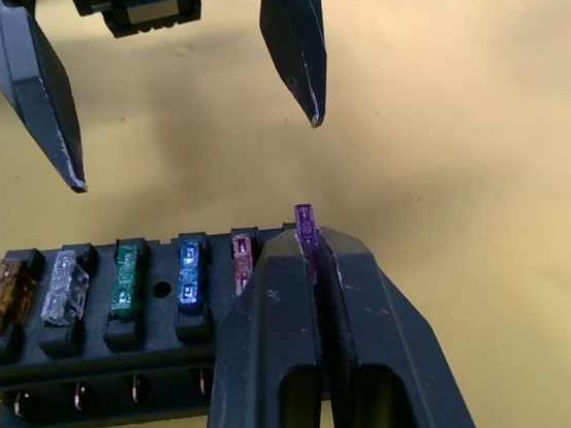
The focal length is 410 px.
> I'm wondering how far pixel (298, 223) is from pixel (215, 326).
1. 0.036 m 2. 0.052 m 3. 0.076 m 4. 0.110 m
1
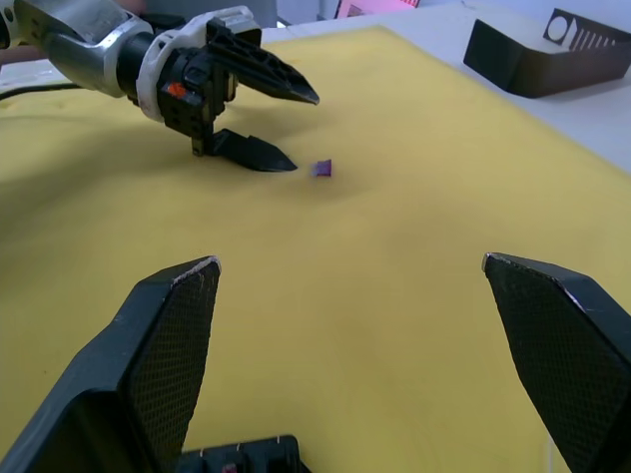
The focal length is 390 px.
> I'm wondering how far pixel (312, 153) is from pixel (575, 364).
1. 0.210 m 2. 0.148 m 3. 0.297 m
3
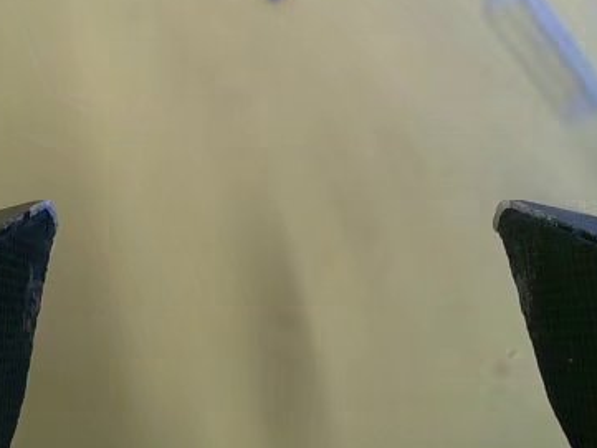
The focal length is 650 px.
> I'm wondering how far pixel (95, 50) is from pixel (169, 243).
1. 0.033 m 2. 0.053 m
2
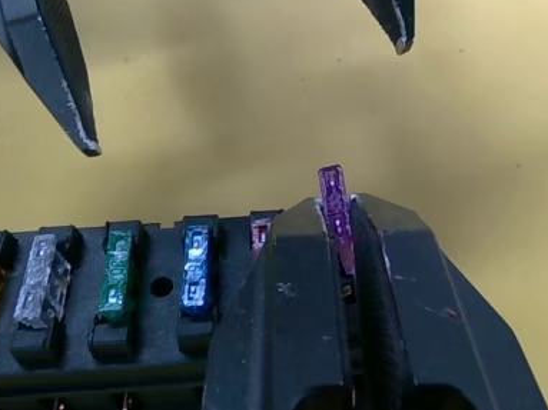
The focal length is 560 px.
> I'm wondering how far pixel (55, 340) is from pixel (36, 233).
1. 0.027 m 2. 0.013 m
1
